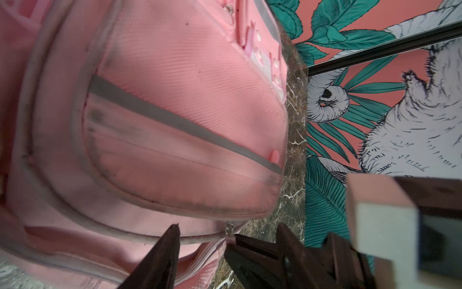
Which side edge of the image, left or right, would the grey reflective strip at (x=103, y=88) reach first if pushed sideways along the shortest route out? left
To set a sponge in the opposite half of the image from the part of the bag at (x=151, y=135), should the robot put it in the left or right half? right
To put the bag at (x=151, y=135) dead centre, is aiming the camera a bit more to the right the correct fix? no
